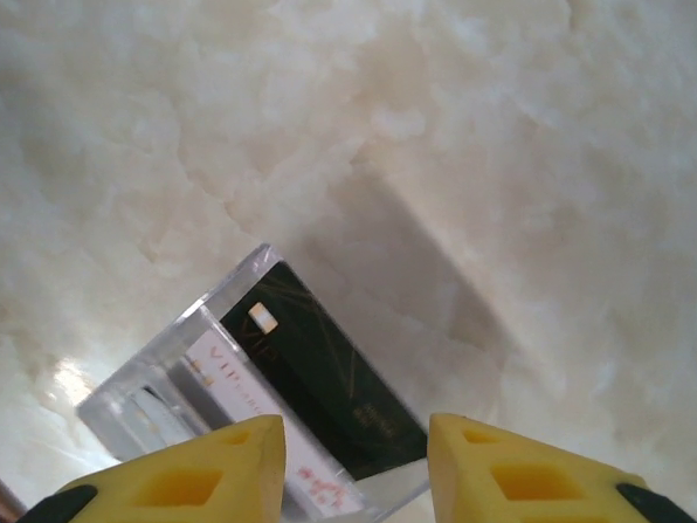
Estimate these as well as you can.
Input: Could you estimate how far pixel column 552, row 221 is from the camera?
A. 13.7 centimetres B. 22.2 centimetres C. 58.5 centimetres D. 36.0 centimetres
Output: B
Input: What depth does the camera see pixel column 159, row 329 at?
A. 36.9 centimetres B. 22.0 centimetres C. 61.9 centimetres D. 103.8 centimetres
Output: B
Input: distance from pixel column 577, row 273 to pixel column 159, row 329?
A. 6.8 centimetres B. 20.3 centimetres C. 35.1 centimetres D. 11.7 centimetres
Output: B
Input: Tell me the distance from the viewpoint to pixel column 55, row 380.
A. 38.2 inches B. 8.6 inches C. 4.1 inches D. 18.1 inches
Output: B
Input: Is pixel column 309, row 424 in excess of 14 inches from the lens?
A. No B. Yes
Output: A
